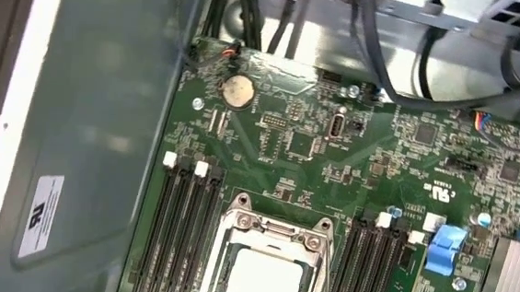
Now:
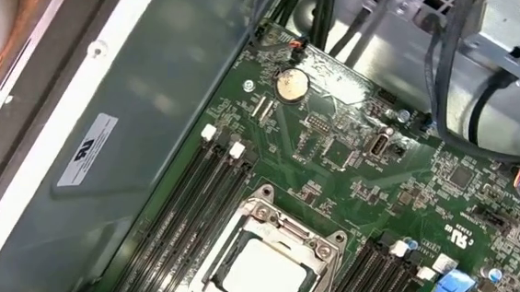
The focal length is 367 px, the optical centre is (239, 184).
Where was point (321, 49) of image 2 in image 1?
[258, 49]
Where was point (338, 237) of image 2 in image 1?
[323, 224]
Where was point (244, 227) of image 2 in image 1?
[230, 241]
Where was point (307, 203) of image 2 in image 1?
[285, 200]
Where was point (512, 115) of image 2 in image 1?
[458, 61]
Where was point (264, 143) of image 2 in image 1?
[228, 154]
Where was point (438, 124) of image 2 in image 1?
[386, 90]
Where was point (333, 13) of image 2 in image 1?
[260, 12]
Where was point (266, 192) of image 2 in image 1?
[242, 200]
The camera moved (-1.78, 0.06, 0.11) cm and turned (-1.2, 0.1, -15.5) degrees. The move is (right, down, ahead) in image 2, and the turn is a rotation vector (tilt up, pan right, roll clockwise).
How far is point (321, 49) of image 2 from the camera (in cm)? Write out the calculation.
Same point in image 1: (258, 49)
Lens distortion: small
Without the rotation = (258, 49) rotated by (1.2, -0.1, 15.5) degrees = (294, 50)
Shift in x = 294 − 321 = -27 px
Pixels from centre = 294 − 239 = 55 px
Depth = (focal length × move right − pixels from centre × move ahead) / shift = (367 × (-1.78) − 55 × 0.11) / (-27) = (-653.26 − 6.05) / (-27) = -659.31 / (-27) = 24.4 cm
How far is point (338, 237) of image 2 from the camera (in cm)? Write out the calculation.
Same point in image 1: (323, 224)
Lens distortion: small
Without the rotation = (323, 224) rotated by (1.2, -0.1, 15.5) degrees = (309, 237)
Shift in x = 309 − 338 = -29 px
Pixels from centre = 309 − 239 = 70 px
Depth = (focal length × move right − pixels from centre × move ahead) / shift = (367 × (-1.78) − 70 × 0.11) / (-29) = (-653.26 − 7.7) / (-29) = -660.96 / (-29) = 22.8 cm
